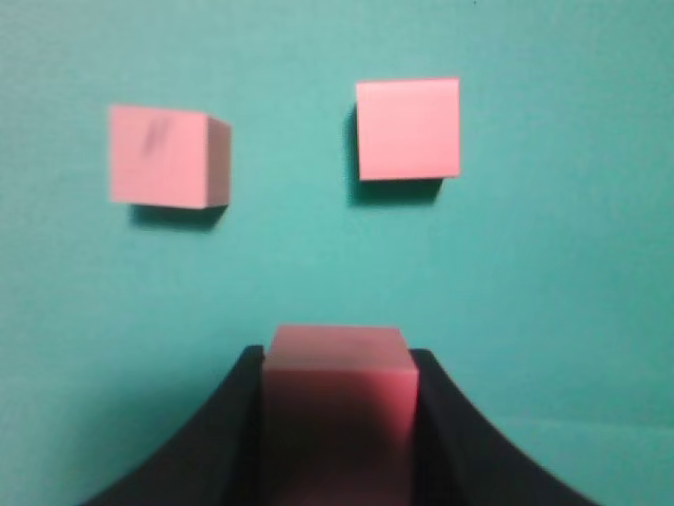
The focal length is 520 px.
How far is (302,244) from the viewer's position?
20.1 centimetres

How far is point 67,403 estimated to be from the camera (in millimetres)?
220

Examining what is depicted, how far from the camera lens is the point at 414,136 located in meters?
0.164

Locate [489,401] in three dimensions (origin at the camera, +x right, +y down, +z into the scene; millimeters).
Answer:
(59, 66, 206)

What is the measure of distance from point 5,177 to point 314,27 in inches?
5.49

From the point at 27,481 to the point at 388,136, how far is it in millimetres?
214

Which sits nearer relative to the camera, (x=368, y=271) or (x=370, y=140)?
(x=370, y=140)

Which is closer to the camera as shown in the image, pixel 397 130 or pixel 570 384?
pixel 397 130

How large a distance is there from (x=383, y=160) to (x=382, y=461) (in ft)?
0.314

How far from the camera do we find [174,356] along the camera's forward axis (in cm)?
21.3

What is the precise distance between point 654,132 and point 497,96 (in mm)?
57

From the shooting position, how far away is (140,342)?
21.3cm

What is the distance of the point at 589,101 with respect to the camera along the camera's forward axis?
0.186m

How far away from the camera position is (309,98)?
192 mm

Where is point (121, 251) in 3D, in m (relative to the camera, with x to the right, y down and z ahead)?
(-0.087, 0.007, 0.208)

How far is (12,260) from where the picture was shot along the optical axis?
0.218m

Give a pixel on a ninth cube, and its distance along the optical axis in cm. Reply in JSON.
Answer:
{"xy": [337, 364], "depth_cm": 9.7}

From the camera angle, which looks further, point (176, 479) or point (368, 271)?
point (368, 271)
